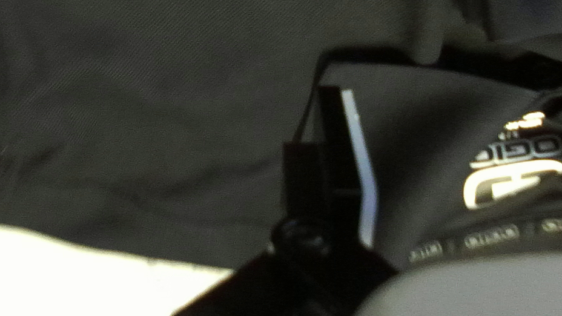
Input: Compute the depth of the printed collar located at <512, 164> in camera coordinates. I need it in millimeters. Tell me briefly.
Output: It's about 255 mm away.
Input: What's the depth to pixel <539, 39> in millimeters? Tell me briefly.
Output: Around 214 mm.
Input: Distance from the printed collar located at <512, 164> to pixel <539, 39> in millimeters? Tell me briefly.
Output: About 58 mm, straight-line.
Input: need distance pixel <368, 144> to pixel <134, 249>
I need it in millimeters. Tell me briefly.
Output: I'd say 107 mm.
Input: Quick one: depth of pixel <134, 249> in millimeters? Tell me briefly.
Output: About 273 mm.
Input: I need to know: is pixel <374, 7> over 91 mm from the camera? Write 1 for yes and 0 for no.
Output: 1
